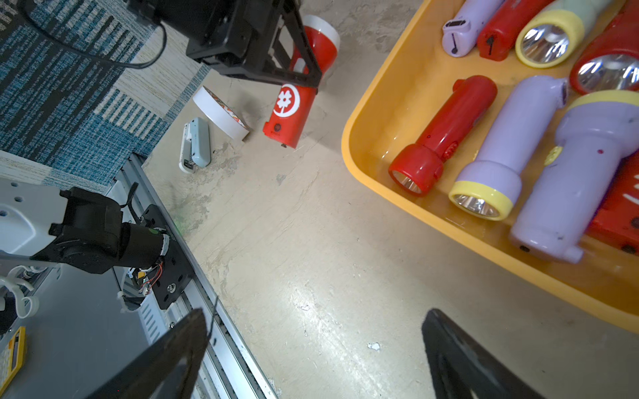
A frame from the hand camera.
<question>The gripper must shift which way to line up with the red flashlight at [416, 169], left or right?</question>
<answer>right</answer>
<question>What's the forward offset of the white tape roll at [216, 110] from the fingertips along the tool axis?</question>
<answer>0.322 metres</answer>
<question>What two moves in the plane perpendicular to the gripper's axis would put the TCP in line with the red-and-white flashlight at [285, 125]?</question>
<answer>0.034 metres left / 0.046 metres up</answer>
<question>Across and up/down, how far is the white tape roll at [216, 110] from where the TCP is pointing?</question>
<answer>0.164 metres left / 0.044 metres up</answer>
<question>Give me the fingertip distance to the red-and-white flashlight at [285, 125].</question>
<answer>0.190 metres</answer>
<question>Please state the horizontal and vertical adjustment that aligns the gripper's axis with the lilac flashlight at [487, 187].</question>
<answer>0.142 metres right / 0.011 metres up</answer>
